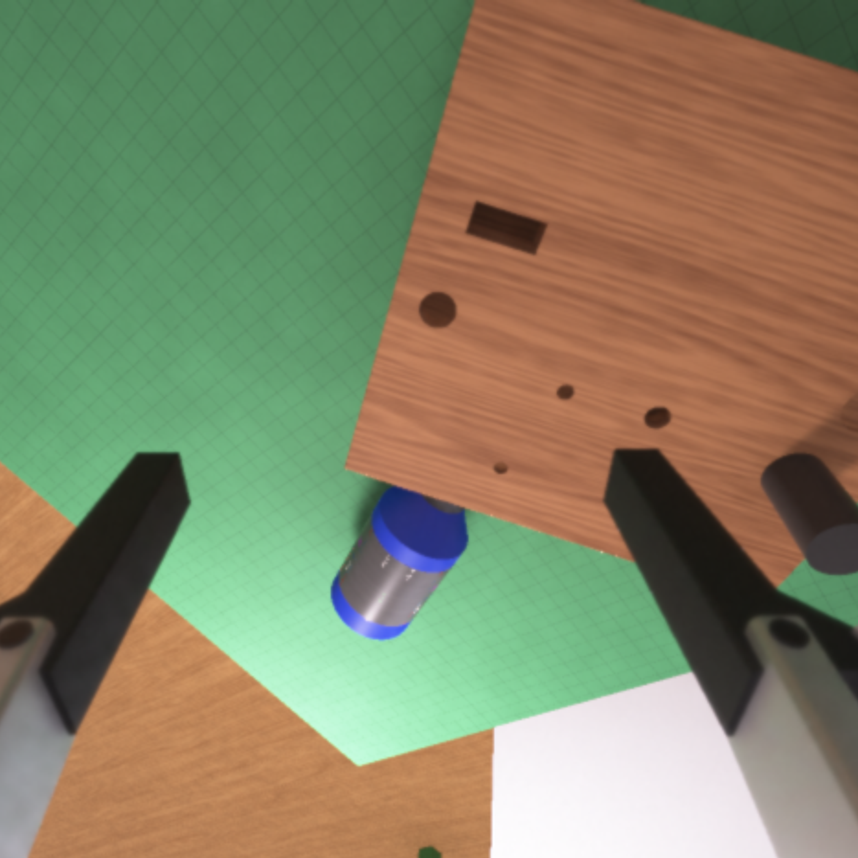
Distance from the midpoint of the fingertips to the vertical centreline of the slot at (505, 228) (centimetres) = 3.3
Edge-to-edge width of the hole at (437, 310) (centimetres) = 1.4
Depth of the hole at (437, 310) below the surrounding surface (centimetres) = 1.0
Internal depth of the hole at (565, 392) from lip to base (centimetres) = 0.4
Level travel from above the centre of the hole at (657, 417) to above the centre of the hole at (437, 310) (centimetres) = 9.6
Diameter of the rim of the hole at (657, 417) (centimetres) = 1.0
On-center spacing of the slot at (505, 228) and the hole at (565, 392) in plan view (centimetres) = 6.8
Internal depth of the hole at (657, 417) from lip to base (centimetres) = 1.2
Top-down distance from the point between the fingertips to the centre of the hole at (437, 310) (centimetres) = 0.5
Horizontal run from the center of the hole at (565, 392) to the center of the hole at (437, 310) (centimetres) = 6.0
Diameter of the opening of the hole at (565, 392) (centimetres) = 0.7
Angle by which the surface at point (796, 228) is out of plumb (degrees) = 90
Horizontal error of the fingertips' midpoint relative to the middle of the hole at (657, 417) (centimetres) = 9.6
